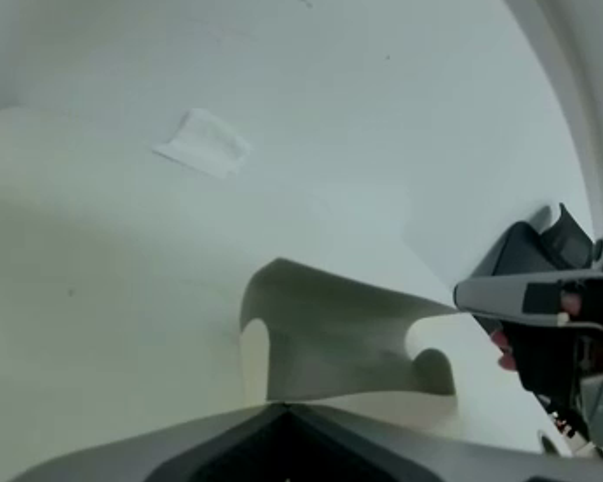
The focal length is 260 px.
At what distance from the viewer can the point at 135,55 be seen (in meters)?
0.30

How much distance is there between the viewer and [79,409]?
7.5 centimetres

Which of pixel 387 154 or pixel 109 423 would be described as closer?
pixel 109 423

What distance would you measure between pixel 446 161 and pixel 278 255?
486 mm

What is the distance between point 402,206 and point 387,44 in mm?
328

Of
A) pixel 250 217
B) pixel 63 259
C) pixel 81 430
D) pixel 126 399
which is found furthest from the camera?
pixel 250 217

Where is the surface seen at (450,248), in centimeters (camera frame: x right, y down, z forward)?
(42.9, 1.5, 70.9)

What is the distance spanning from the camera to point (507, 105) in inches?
19.68

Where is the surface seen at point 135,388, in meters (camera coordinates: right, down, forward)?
(-0.077, 0.066, 0.097)

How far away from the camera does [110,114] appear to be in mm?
330

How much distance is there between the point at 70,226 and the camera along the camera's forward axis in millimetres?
152

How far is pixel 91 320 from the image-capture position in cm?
11.1

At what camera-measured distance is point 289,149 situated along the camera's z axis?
44.5 centimetres

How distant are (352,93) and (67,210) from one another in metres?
0.43

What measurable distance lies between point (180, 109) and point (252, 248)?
10.69 inches

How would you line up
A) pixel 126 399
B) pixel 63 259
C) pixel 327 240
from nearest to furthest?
1. pixel 126 399
2. pixel 63 259
3. pixel 327 240

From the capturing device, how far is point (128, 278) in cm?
14.6

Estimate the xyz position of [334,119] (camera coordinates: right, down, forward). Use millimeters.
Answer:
(57, -208, 436)

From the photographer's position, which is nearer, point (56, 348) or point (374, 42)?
point (56, 348)

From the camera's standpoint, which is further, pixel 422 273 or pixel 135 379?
pixel 422 273

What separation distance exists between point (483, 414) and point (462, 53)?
590 mm

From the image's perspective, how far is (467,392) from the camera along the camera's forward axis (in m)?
0.22

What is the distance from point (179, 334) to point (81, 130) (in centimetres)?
34.0
